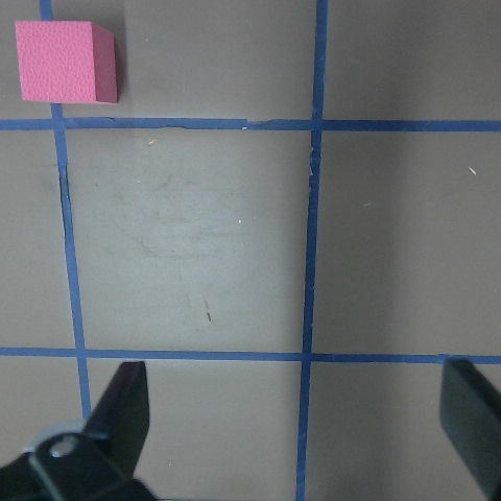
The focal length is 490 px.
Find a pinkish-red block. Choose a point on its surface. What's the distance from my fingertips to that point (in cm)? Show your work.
Where the fingertips would meet: at (294, 367), depth ≈ 15.9 cm
Pinkish-red block: at (66, 56), depth ≈ 38.1 cm
Ahead = object depth - fingertip depth = 38.1 - 15.9 = 22.2 cm
Right of the fingertips ≈ -16.2 cm
Down from the fingertips ≈ -18.9 cm
Distance = √(ahead² + right² + down²) = √(22.2² + (-16.2)² + (-18.9)²) = 33.4 cm
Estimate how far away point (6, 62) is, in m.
0.438
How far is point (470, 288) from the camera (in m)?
0.490
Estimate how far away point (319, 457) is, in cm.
55.0
